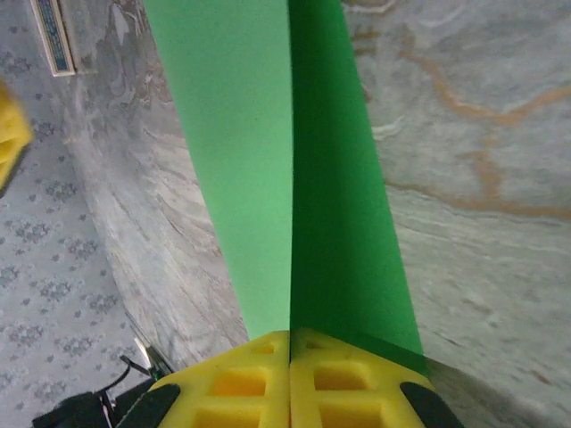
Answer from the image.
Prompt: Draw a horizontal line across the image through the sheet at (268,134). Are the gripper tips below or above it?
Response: below

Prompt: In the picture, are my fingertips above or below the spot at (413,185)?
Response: below

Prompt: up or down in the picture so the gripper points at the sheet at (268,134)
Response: up

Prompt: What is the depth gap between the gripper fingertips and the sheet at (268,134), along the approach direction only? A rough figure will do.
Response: 34 mm

